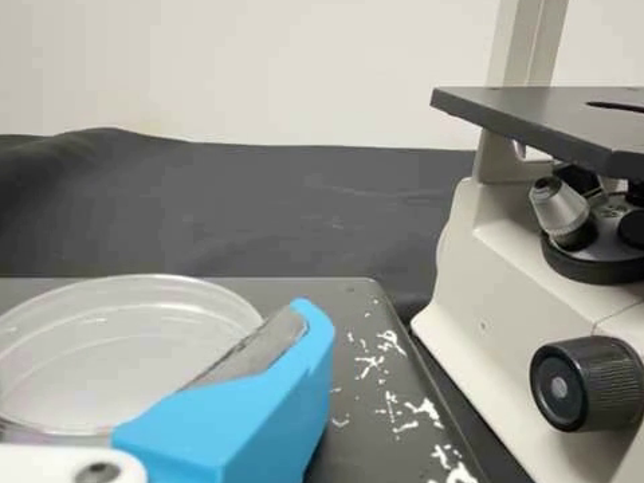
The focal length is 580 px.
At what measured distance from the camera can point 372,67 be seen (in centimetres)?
97.1

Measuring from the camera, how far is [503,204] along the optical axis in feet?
1.311

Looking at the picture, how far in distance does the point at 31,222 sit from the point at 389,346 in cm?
51.5

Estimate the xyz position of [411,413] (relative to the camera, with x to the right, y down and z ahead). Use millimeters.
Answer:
(28, 54, 181)

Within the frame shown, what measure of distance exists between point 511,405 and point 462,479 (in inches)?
8.37

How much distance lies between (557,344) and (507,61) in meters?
0.222

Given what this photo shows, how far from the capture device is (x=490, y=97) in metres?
0.350

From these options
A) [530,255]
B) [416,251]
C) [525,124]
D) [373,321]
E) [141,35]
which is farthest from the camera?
[141,35]

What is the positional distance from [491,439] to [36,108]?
908 millimetres

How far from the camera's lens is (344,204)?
727 millimetres

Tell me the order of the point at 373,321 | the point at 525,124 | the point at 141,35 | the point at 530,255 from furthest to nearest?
1. the point at 141,35
2. the point at 530,255
3. the point at 525,124
4. the point at 373,321

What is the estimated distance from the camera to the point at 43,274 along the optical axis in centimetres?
51.2

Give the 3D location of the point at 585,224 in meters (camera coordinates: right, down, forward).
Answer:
(0.141, -0.009, 0.318)

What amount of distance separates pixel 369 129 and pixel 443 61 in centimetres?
15.9

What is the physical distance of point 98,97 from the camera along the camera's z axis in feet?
3.177

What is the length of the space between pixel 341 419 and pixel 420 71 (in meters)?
0.879

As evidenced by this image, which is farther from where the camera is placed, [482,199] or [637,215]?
[482,199]

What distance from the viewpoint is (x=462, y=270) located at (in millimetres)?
414

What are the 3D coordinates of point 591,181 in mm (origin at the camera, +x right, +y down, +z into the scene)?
(156, -34, 346)

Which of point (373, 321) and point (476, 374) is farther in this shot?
point (476, 374)

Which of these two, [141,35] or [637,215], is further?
[141,35]

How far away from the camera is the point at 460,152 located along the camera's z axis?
39.91 inches

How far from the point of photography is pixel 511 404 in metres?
0.354
